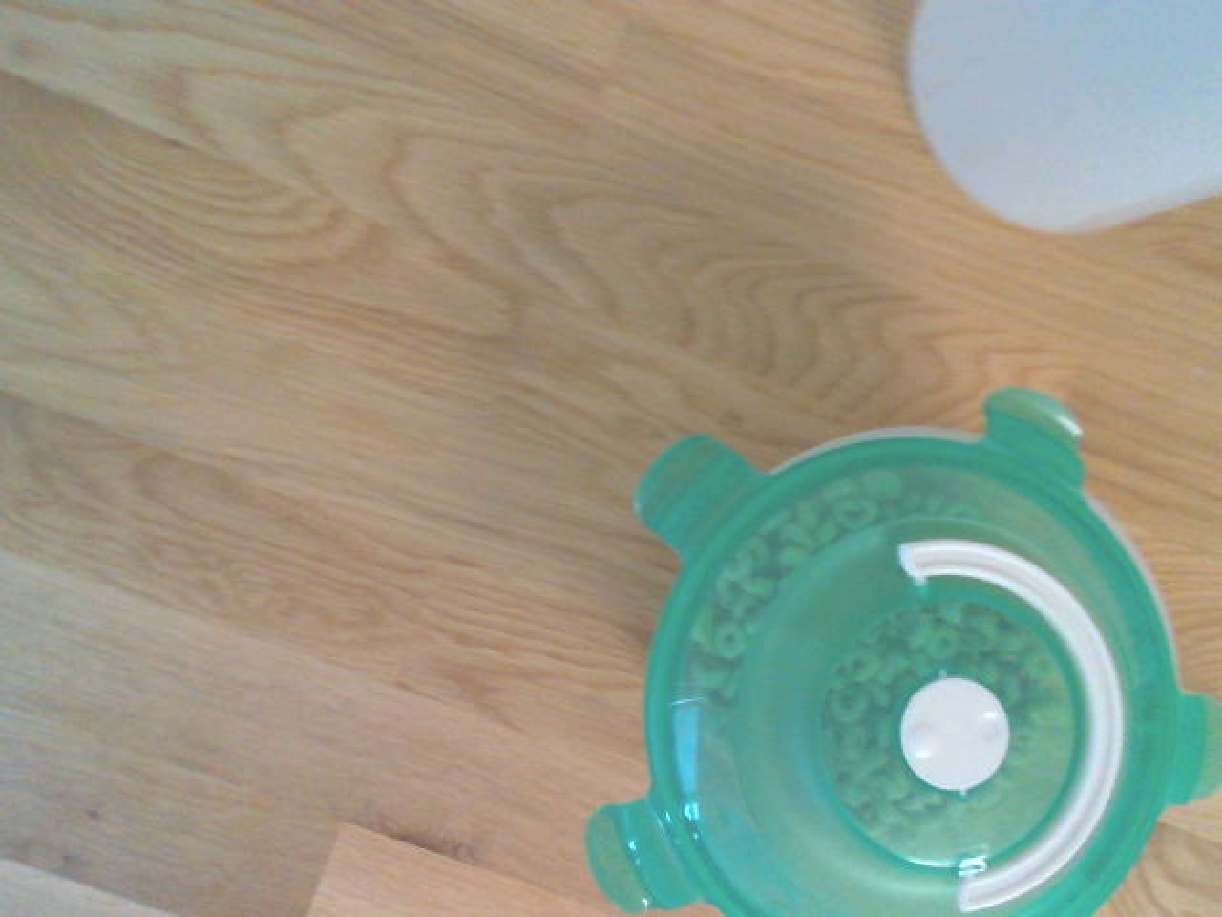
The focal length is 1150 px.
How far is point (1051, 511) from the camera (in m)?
0.32
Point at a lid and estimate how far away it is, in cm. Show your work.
Position in the image: (915, 707)
Edges: (652, 653), (1169, 653)
Size in the image = 1169 - 652 = 517 px
Actual size ≈ 14.6 cm
Depth = focal length × actual size / size in the image = 1150 × 14.6 / 517 = 32.5 cm
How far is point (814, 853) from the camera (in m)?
0.31
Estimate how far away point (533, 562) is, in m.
0.42
